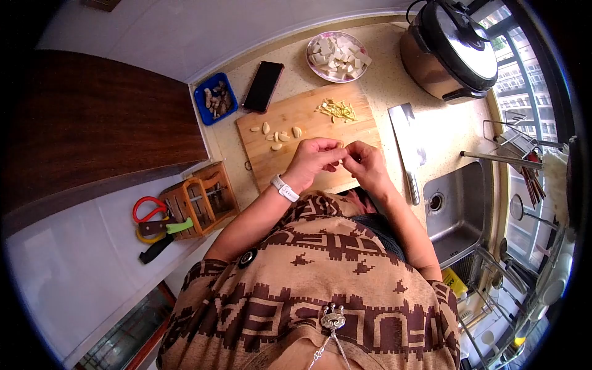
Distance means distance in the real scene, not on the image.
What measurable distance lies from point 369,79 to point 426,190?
61.4cm

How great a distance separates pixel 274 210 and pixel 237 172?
0.292 meters

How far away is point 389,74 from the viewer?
454 mm

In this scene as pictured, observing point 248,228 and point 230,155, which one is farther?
point 230,155

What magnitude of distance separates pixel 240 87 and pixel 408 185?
598 millimetres

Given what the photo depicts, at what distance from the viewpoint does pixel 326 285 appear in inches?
7.59

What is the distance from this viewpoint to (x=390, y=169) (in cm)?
51.4

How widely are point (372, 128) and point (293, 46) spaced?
0.354 m

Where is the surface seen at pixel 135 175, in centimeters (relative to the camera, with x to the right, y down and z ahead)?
(-34.6, -2.1, 31.5)

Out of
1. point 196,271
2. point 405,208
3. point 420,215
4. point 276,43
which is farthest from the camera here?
point 420,215

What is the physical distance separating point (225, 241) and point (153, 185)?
0.325m

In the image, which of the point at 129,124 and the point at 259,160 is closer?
the point at 129,124

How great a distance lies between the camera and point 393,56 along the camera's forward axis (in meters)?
0.436

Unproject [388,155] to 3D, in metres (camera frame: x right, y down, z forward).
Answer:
(0.287, -0.087, 0.506)

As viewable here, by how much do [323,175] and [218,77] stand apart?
0.456m

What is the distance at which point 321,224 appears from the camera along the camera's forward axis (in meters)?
0.332

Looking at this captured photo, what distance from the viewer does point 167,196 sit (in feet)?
1.312

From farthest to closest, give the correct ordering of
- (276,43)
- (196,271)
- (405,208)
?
1. (276,43)
2. (405,208)
3. (196,271)

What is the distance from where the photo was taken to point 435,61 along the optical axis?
1.033 ft

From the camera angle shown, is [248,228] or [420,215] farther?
[420,215]

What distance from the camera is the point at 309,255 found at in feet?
0.754

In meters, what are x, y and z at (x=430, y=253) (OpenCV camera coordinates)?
(0.277, 0.135, 0.285)

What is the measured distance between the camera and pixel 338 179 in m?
0.544
